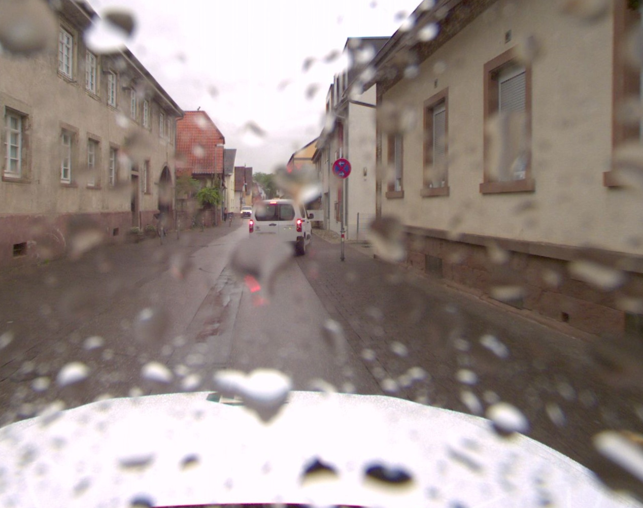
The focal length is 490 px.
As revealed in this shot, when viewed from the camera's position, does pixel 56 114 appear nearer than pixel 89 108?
Yes

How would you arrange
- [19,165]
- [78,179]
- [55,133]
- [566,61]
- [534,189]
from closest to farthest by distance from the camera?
[566,61] < [534,189] < [19,165] < [55,133] < [78,179]

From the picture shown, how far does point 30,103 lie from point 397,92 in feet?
29.9

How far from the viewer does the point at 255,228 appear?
15.5 meters

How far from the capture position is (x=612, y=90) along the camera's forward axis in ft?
18.3

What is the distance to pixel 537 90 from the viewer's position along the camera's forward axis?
688 centimetres

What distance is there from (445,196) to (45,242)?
930cm

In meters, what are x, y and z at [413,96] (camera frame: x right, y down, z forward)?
(2.04, -3.63, 11.62)

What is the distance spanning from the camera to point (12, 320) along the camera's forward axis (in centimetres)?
577

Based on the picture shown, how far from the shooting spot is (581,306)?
622cm

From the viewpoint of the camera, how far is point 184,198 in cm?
3828

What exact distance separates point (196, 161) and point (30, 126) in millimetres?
29031

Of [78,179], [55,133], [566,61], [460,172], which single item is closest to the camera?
[566,61]

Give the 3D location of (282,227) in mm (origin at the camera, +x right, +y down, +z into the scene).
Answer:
(-1325, -838, 15383)

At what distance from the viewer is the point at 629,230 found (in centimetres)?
554

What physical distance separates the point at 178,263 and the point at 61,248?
315cm

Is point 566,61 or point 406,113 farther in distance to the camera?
point 406,113

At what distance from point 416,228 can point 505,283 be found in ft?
11.8

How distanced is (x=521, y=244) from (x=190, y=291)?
5341 millimetres

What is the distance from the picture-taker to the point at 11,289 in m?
7.91

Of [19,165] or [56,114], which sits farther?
[56,114]

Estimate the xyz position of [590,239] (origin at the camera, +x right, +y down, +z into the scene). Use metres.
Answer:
(2.90, -0.19, 6.07)

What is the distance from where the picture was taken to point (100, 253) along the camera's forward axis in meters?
14.3
